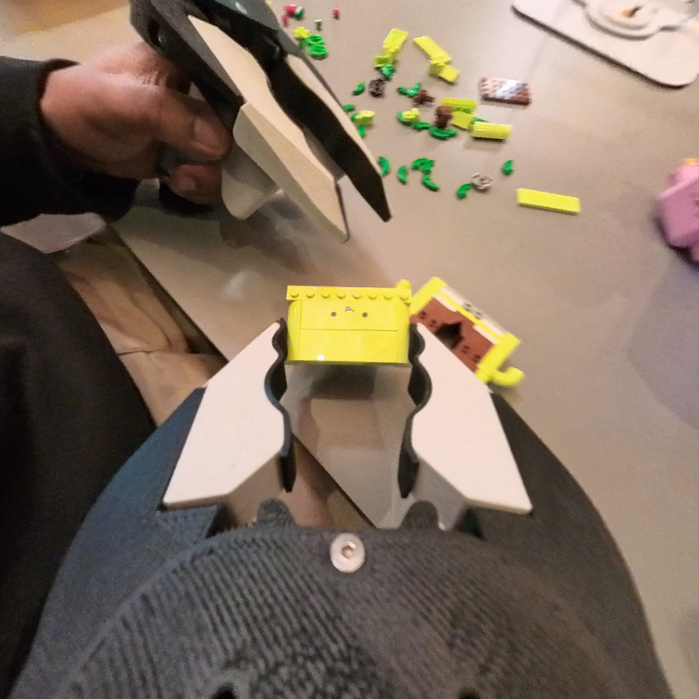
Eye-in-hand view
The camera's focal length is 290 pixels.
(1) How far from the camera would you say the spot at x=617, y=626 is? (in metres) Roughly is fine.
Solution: 0.05 m.
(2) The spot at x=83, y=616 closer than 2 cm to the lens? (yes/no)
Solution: No.
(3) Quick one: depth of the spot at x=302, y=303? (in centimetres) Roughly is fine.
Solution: 15 cm.
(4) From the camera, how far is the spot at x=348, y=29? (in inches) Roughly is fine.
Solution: 13 in.
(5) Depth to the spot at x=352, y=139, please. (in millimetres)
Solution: 160 mm.
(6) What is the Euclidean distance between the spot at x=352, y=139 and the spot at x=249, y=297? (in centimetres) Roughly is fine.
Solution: 11 cm.
